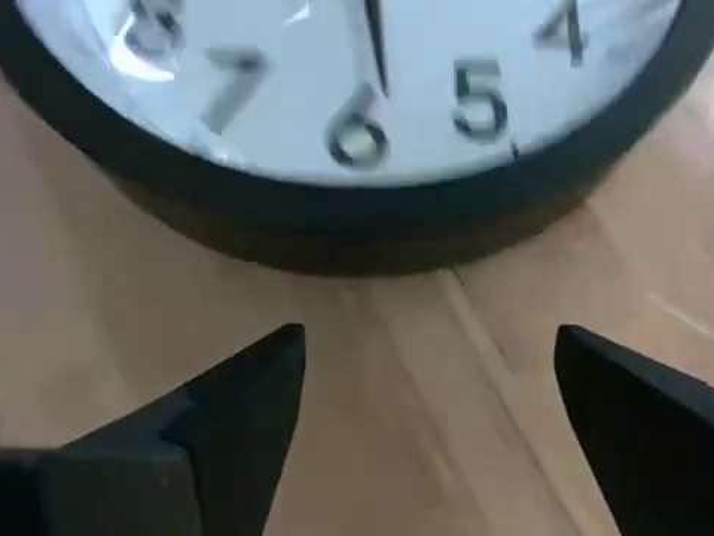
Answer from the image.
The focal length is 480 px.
quick check: point 472,301 or point 214,383 closer to cam? Use a full sentence. -> In the comparison between point 472,301 and point 214,383, the closer to the camera is point 214,383.
Work out whether point 525,180 or point 649,460 is the more distant one. Use a full sentence. -> From the camera's viewpoint, the farther of point 525,180 and point 649,460 is point 525,180.
How long would a straight line from point 472,301 to point 214,383 be? Use a full sentence. -> The direct distance between point 472,301 and point 214,383 works out to 77 millimetres.
So how far away from us is point 185,277 in this picture? Use a full sentence. -> From the look of it, point 185,277 is 138 millimetres from the camera.
How far apart are point 649,460 and point 185,277 in real space, point to point? Use a full sentence. -> Measured in 3D, the distance from point 649,460 to point 185,277 is 118 millimetres.
Give the depth of point 512,460 relative to the camera. Use a full sentence. -> The z-distance from the camera to point 512,460 is 119 millimetres.
